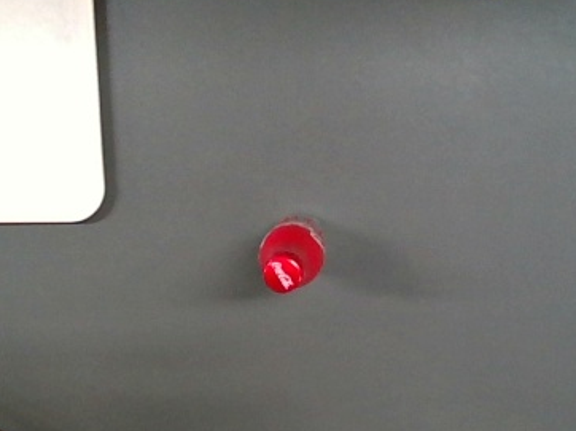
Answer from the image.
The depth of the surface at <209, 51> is 603mm.
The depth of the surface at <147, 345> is 635mm.
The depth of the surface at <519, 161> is 592mm.
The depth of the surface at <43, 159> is 621mm.
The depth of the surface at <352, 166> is 603mm.
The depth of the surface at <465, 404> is 618mm.
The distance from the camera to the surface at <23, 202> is 626mm.
